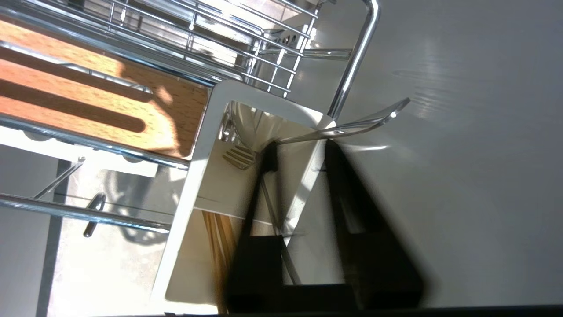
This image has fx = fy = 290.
distance camera to the spot at (169, 77) ... 19.9 cm
proximity winner the spot at (118, 88) vs the spot at (148, 255) ... the spot at (118, 88)
the spot at (88, 116) z distance from camera ... 19.6 cm
farthest of the spot at (88, 268) and the spot at (33, 66) ... the spot at (88, 268)
measured distance the spot at (88, 116) to the spot at (169, 77) ... 6.1 cm
the spot at (128, 118) observed depth ... 20.2 cm
distance the spot at (128, 118) to the spot at (88, 268) ... 82.3 cm
